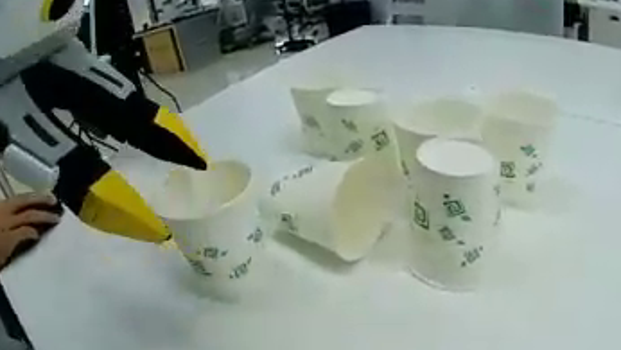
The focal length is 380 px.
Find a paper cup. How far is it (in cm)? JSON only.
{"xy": [334, 205], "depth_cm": 25.3}
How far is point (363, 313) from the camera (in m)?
0.240
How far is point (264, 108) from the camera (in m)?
0.603
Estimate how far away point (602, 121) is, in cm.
40.7
